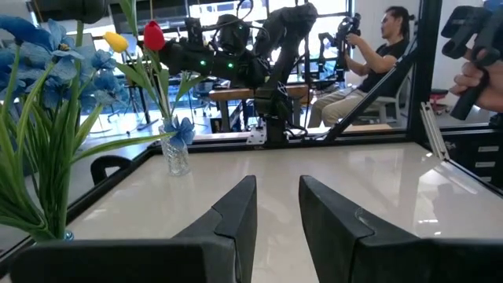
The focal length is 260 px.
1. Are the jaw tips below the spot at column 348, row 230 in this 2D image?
no
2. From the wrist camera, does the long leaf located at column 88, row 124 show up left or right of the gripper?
left
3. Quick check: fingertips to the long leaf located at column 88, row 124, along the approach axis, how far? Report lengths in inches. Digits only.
5.4
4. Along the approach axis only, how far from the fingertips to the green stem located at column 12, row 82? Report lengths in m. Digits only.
0.066
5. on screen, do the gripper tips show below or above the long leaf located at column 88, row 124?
below
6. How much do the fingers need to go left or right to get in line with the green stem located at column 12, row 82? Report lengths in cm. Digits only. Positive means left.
16.3
